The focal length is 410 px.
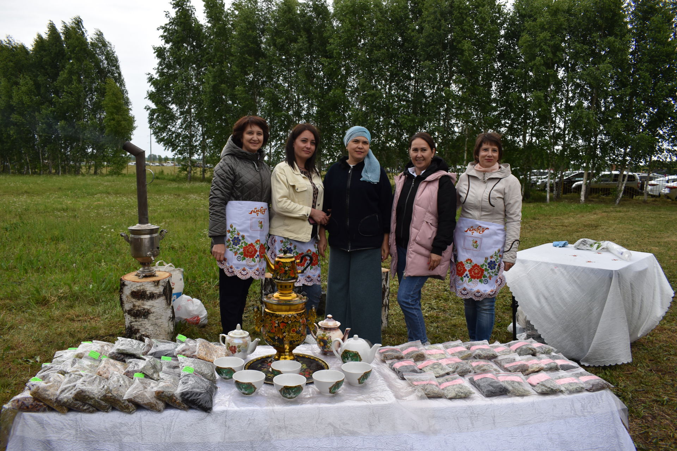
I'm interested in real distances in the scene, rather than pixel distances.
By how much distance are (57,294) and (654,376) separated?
230 inches

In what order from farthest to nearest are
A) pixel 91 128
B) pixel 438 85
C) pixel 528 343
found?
pixel 91 128, pixel 438 85, pixel 528 343

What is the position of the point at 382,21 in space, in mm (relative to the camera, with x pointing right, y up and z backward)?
(1914, 8979, -18188)

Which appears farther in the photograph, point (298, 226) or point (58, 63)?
point (58, 63)

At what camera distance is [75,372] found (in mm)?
1884

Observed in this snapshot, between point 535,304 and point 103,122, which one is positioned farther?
point 103,122

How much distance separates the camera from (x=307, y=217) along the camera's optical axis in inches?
125

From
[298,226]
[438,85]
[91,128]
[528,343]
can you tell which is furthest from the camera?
[91,128]

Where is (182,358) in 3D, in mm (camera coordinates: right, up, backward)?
(-810, -689, -2143)

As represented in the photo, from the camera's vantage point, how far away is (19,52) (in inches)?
1218

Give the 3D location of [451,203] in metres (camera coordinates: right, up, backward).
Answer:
(0.85, 0.17, -3.11)

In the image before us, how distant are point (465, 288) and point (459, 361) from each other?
1068mm

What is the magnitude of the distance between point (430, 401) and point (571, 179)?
25429 mm

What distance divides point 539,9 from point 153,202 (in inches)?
690

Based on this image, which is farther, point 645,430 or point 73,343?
point 73,343

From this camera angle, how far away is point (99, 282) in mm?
5000

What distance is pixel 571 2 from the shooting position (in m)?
17.7

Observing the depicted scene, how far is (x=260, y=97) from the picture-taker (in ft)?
74.1

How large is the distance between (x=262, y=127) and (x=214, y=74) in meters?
20.8

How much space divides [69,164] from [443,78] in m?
29.4

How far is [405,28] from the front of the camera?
18297mm

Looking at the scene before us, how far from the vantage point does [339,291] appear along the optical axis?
3.24 m

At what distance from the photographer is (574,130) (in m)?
17.5
